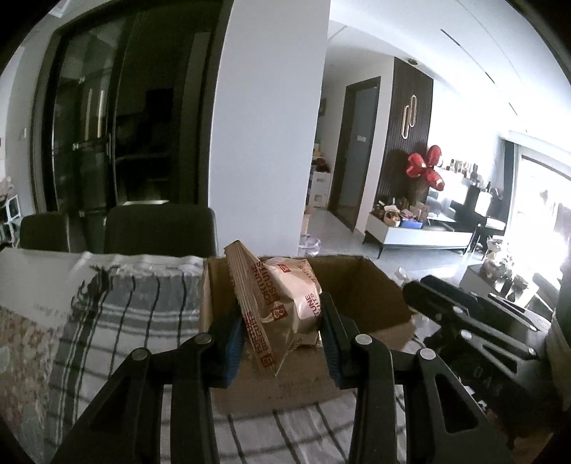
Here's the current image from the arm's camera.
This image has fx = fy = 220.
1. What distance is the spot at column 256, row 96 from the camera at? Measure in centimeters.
100.2 cm
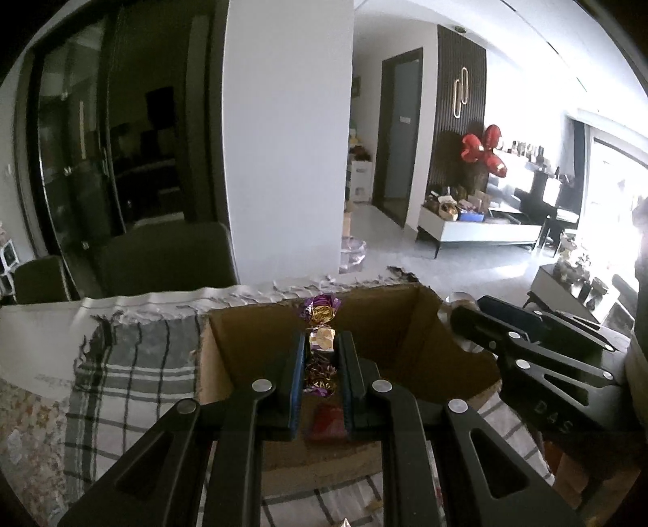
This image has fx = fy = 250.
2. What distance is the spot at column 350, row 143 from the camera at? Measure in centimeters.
332.1 cm
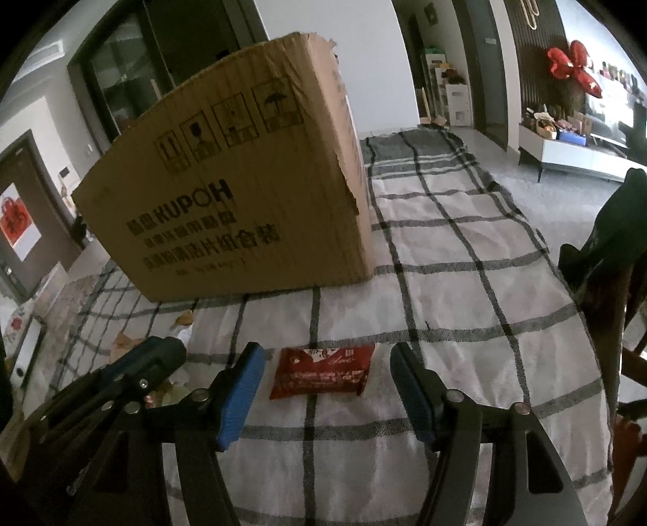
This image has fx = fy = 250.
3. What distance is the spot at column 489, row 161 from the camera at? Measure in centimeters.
166.0 cm
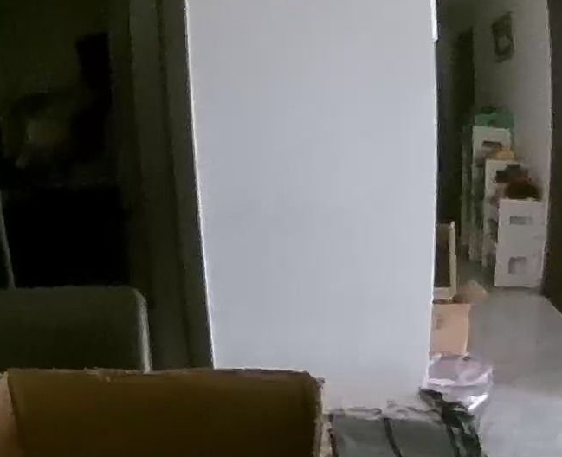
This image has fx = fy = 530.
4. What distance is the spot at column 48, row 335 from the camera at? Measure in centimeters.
69.8 cm
